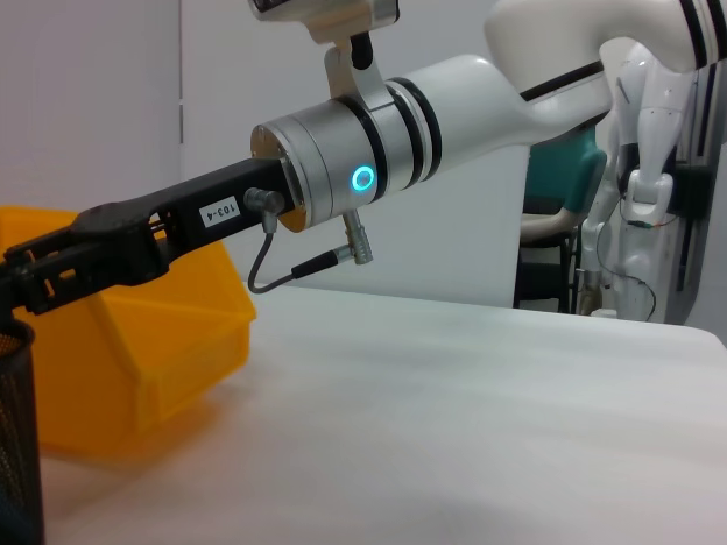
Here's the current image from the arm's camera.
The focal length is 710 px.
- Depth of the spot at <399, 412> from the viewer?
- ~48.9 centimeters
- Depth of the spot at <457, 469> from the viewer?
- ~41.4 centimeters
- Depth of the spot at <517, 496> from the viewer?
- ~38.9 centimeters
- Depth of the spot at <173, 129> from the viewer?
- ~81.0 centimeters
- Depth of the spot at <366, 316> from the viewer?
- ~71.6 centimeters
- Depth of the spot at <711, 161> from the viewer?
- ~184.0 centimeters
